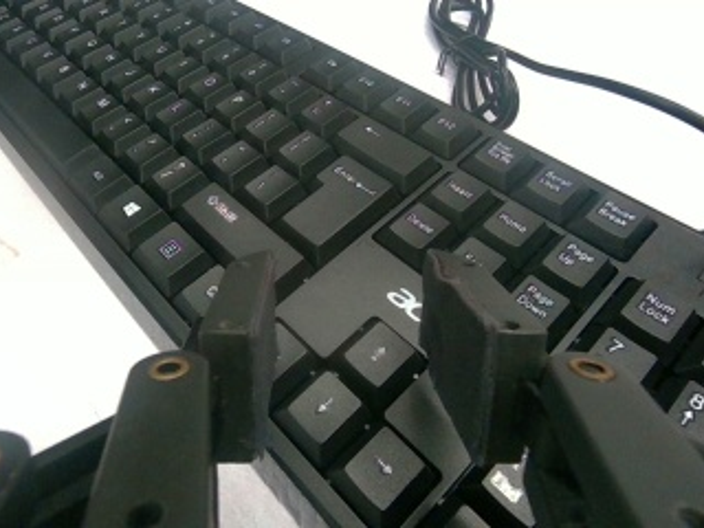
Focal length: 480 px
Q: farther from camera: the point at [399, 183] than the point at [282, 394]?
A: Yep.
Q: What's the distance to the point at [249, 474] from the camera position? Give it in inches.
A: 4.8 inches.
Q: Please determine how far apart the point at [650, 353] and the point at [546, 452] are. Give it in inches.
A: 2.6 inches.
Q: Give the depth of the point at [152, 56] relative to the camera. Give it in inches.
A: 7.9 inches.
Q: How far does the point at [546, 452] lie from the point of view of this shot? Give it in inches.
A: 2.7 inches.
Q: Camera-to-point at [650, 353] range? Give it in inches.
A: 4.7 inches.
